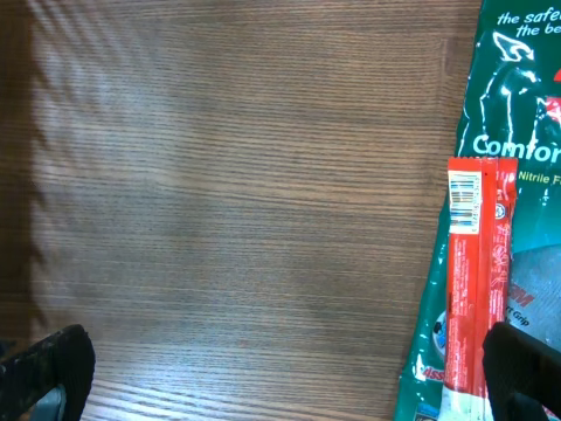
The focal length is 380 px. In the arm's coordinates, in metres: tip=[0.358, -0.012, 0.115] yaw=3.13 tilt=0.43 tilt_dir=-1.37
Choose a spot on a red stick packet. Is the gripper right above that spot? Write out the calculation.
Red stick packet: at (480, 176)
Spot straight below the gripper: (309, 262)
Gap right in the picture ≈ 0.086 m
Gap up in the picture ≈ 0.050 m
Picture right, in the arm's axes = (cos(yaw), sin(yaw)) = (cos(3.13), sin(3.13)) = (-1.000, 0.012)
Picture up, in the arm's axes = (-sin(yaw), cos(yaw)) = (-0.012, -1.000)
Move = gap right · picture right + gap up · picture up = 0.086 · (-1.000, 0.012) + 0.050 · (-0.012, -1.000) = (-0.087, -0.049) m
New position = tip + move = (0.358, -0.012) + (-0.087, -0.049) = (0.271, -0.061) m
Distance to move = √((-0.087)² + (-0.049)²) = 0.100 m
Lined up (within 0.02 m)? 0.100 ≥ 0.02, so no
